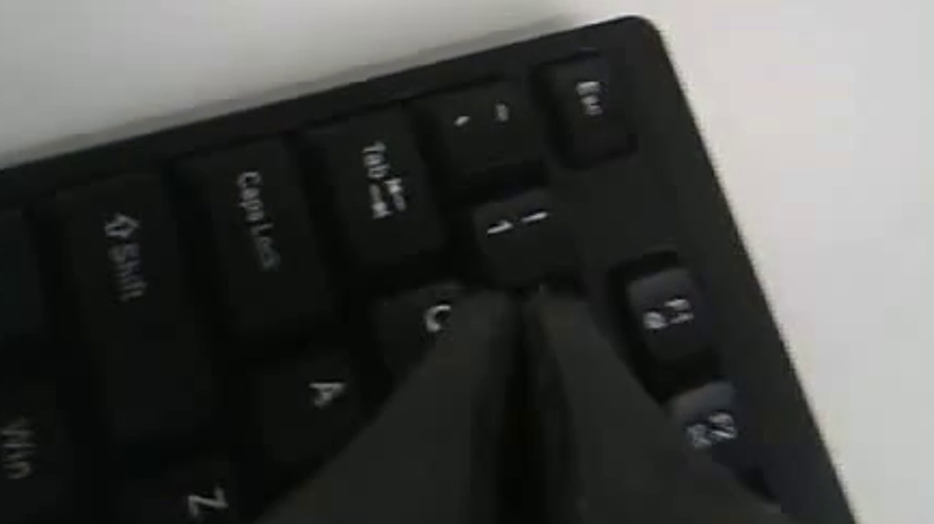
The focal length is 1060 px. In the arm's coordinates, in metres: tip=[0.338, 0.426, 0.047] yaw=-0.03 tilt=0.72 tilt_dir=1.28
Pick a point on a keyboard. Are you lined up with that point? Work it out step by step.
Keyboard: at (95, 352)
Spot straight below the gripper: (425, 443)
Gap right in the picture ≈ -0.049 m
Gap up in the picture ≈ 0.011 m
Picture right, in the arm's axes = (cos(yaw), sin(yaw)) = (cos(-0.03), sin(-0.03)) = (1.000, -0.030)
Picture up, in the arm's axes = (-sin(yaw), cos(yaw)) = (0.030, 1.000)
Move = gap right × picture right + gap up × picture up = -0.049 × (1.000, -0.030) + 0.011 × (0.030, 1.000) = (-0.049, 0.012) m
Target = tip + move = (0.338, 0.426) + (-0.049, 0.012) = (0.289, 0.438) m
Distance to move = √((-0.049)² + 0.012²) = 0.050 m
Lined up (within 0.02 m)? 0.050 ≥ 0.02, so no
